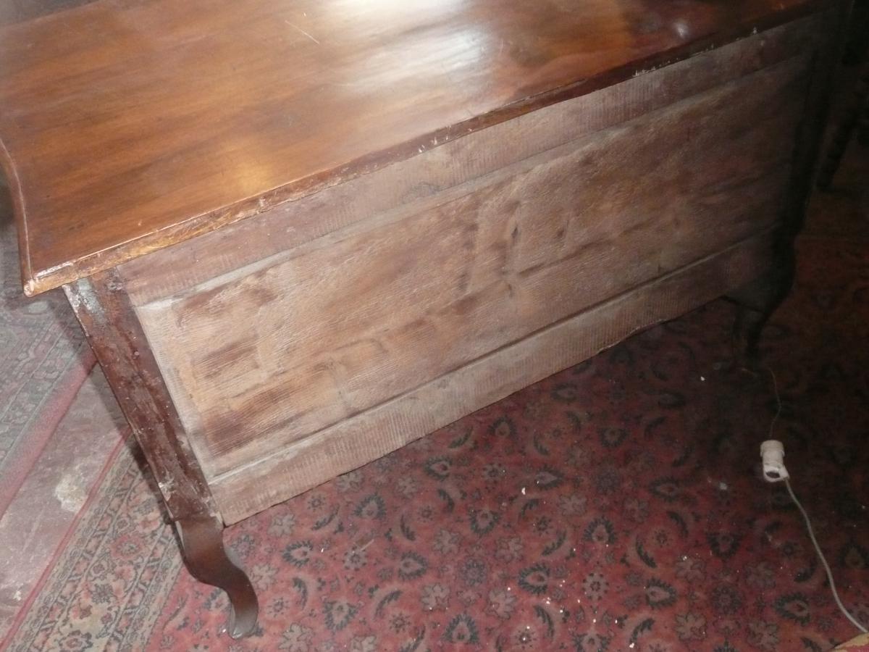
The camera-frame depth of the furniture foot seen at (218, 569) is 1579 mm.
